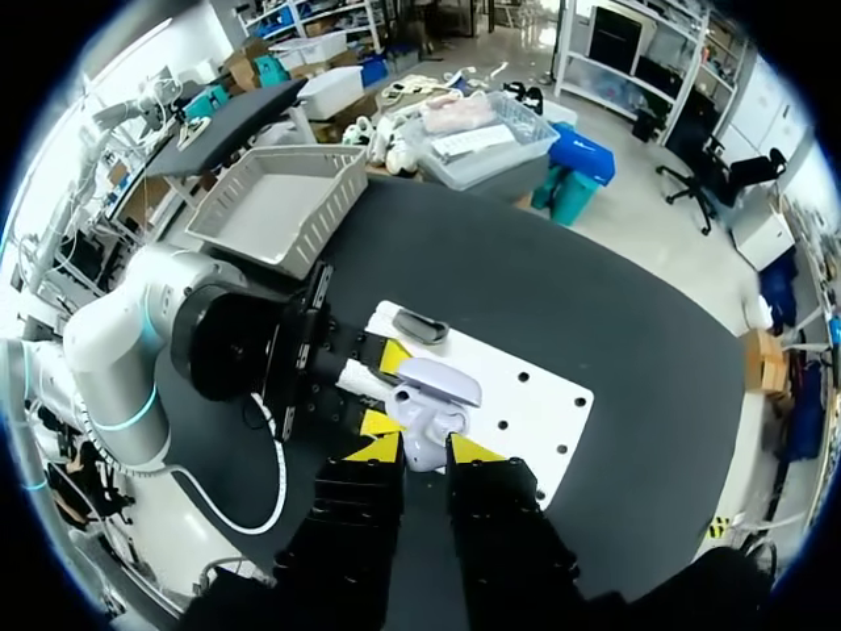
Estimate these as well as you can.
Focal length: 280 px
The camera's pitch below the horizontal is 68°.
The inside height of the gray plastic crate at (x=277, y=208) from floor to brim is 0.079m.
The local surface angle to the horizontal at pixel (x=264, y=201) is 1°.
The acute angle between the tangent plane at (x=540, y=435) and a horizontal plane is 0°.
